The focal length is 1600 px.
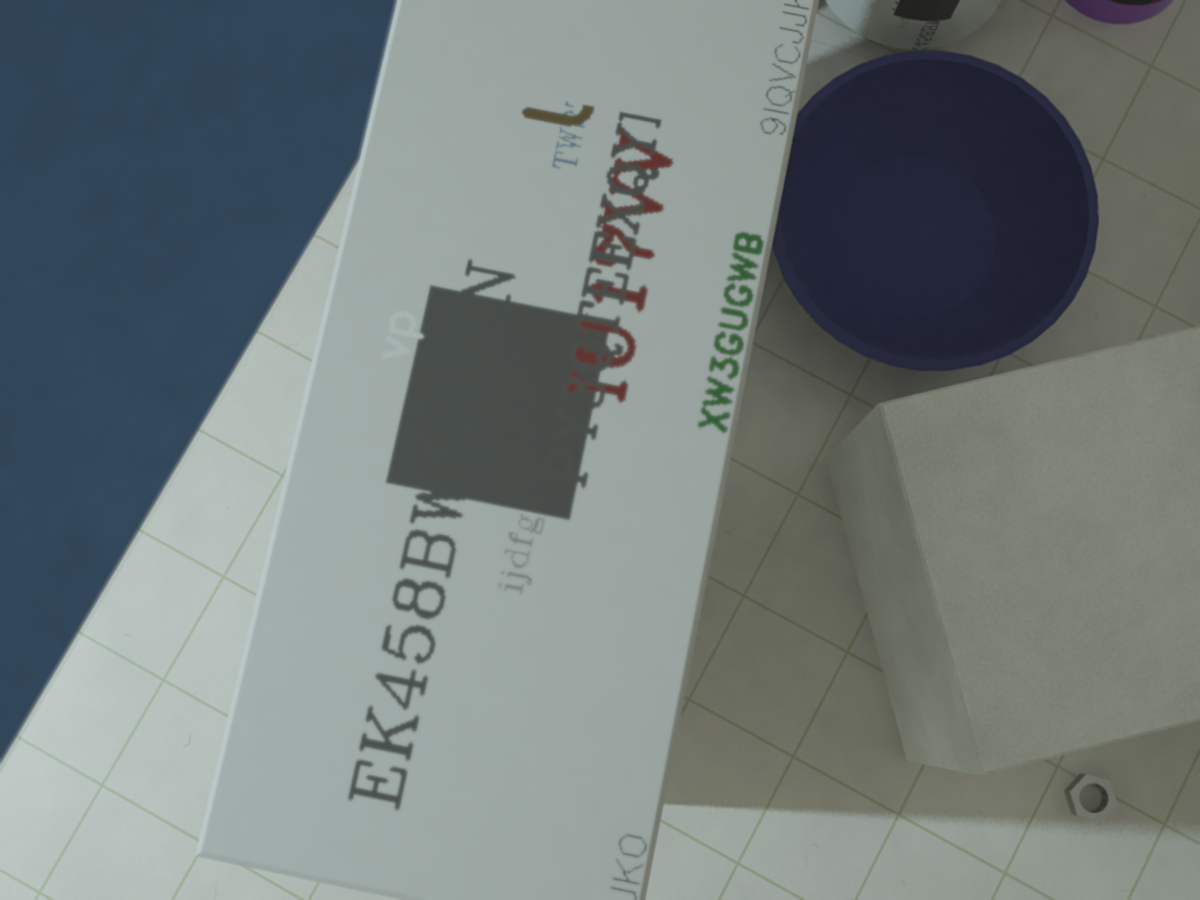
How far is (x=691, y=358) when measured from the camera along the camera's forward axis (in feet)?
0.702

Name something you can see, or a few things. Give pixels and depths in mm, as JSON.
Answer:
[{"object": "bowl", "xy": [935, 211], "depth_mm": 517}]

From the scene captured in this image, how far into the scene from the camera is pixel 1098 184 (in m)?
0.522

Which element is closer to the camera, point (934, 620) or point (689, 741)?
point (934, 620)

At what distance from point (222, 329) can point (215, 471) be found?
2.778ft

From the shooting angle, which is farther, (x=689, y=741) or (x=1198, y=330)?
(x=689, y=741)

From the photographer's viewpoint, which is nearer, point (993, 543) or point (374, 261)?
point (374, 261)

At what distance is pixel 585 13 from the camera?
221 mm

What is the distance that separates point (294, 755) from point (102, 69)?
4.163 ft

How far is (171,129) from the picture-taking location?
4.433 feet

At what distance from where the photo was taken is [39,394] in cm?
131.6

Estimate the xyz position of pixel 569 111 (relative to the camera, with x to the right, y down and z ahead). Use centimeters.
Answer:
(-0.4, -4.7, 21.9)

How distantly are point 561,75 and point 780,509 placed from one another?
11.84 inches

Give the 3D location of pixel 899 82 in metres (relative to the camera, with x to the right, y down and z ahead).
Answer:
(0.094, -0.116, 0.503)

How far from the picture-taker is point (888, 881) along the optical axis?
488 mm

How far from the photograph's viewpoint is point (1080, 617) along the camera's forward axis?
0.404 meters

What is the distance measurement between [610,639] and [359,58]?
4.019ft

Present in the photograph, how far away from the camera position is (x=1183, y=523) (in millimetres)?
407
